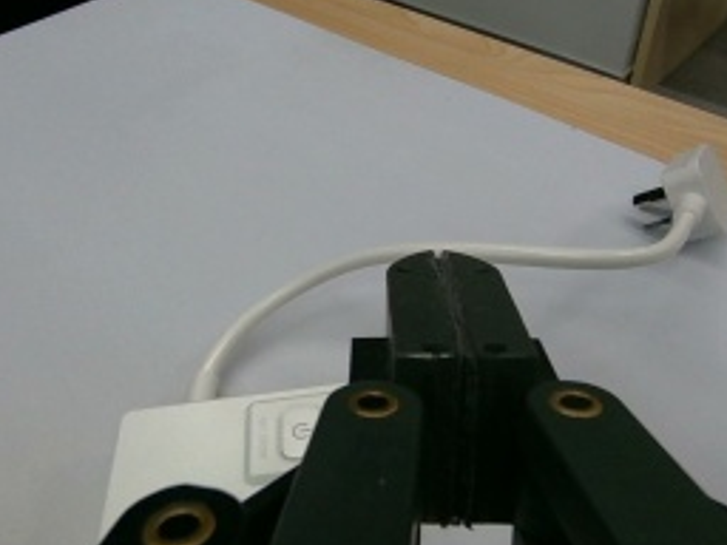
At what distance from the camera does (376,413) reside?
6.9 cm

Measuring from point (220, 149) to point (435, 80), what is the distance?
14.1 cm

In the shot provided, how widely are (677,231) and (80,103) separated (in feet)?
1.177

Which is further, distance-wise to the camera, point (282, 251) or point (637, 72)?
point (637, 72)

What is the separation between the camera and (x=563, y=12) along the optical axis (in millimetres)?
1369

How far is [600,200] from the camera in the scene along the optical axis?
296 millimetres

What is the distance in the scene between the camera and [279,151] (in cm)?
34.5

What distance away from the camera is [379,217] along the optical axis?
0.301 metres

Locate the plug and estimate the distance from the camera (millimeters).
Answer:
(694, 191), 249 millimeters

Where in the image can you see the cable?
(325, 276)

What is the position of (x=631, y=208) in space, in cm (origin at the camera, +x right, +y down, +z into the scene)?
(12.9, -3.1, 29.0)

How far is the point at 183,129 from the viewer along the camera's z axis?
37.0cm

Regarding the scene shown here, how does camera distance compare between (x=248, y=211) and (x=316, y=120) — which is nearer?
(x=248, y=211)

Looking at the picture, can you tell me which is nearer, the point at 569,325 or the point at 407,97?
the point at 569,325

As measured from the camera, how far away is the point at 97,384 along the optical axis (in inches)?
9.66

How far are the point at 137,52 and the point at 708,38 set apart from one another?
5.390ft

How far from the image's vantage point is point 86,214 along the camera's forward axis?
32.0cm

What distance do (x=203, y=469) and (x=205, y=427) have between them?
0.048ft

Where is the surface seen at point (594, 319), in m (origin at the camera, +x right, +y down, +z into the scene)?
(0.094, 0.019, 0.247)
